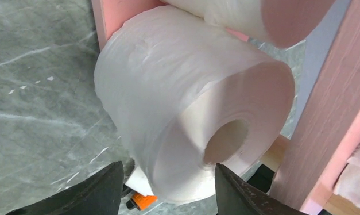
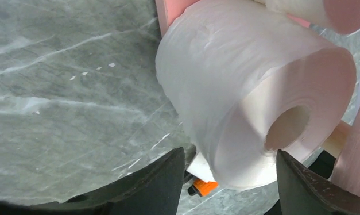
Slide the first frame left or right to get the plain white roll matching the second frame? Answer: right
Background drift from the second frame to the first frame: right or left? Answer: left
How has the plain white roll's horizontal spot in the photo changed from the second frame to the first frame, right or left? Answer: left
